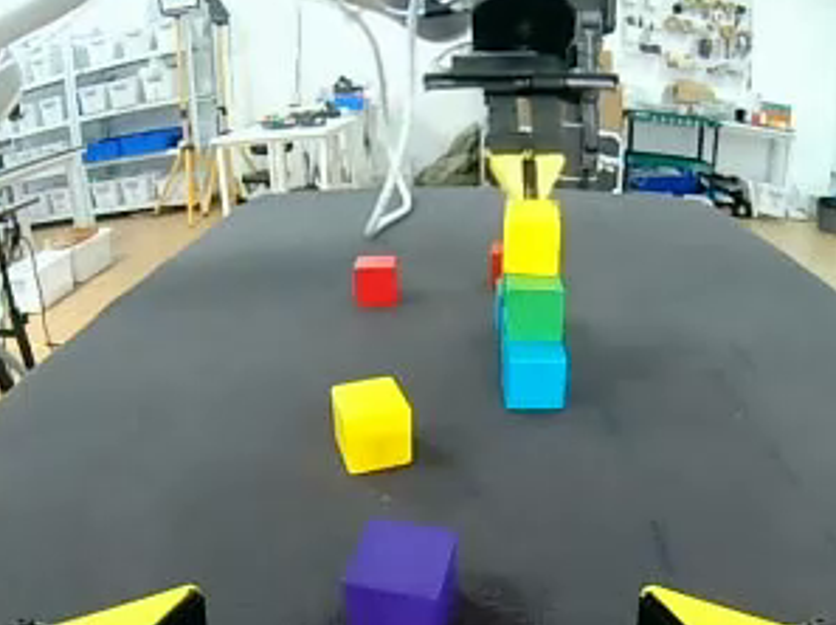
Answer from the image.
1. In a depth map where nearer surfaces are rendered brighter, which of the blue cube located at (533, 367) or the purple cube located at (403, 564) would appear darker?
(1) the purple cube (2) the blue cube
(2)
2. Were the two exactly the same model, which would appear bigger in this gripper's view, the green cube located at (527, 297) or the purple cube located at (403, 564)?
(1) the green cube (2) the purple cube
(2)
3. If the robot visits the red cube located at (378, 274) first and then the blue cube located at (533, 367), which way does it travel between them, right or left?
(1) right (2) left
(1)
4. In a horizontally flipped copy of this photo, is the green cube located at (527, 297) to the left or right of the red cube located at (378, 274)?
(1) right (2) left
(2)
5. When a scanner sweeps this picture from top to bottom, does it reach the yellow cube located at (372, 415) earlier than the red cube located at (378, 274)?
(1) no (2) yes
(1)
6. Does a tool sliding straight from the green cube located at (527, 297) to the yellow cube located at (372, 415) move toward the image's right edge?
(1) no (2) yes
(1)
